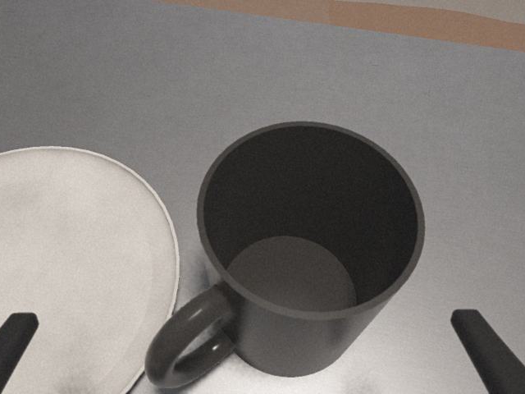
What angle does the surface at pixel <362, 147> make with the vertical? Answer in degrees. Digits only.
1

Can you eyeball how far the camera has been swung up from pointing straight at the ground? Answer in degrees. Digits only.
32

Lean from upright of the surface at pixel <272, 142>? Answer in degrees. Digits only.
0

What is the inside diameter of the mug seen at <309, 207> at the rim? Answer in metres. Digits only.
0.066

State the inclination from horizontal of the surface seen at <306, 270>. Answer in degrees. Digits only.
0

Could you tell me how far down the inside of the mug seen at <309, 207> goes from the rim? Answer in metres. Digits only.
0.085

